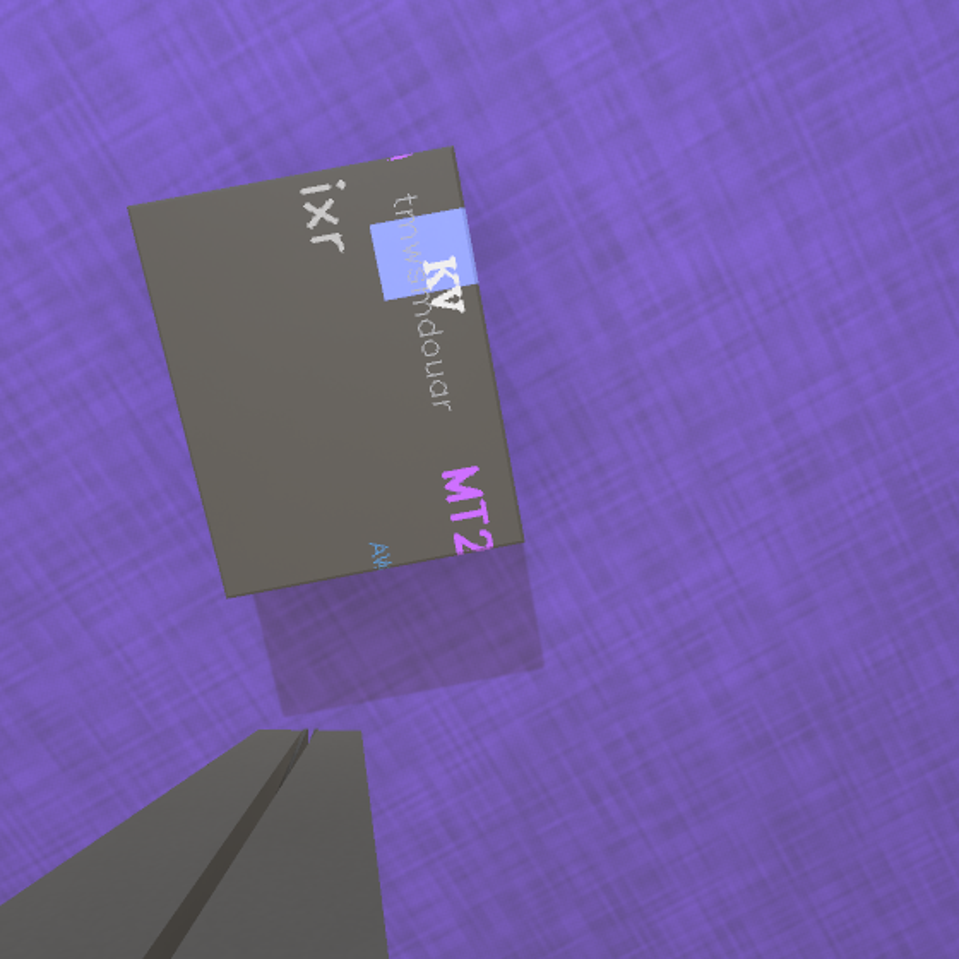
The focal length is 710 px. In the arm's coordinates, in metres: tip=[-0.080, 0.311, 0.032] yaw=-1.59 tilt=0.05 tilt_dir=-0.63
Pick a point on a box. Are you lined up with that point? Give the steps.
Box: at (333, 370)
Where the gripper would land: (366, 616)
Offset right in the image ≈ -0.002 m
Offset up in the image ≈ 0.065 m
Image right, in the arm's axes = (cos(yaw), sin(yaw)) = (cos(-1.59), sin(-1.59)) = (-0.019, -1.000)
Image up, in the arm's axes = (-sin(yaw), cos(yaw)) = (1.000, -0.019)
Move = offset right × image right + offset up × image up = -0.002 × (-0.019, -1.000) + 0.065 × (1.000, -0.019) = (0.065, 0.001) m
Target = tip + move = (-0.080, 0.311) + (0.065, 0.001) = (-0.015, 0.312) m
Length of the move = √(0.065² + 0.001²) = 0.065 m
Lined up (within 0.02 m)? 0.065 ≥ 0.02, so no
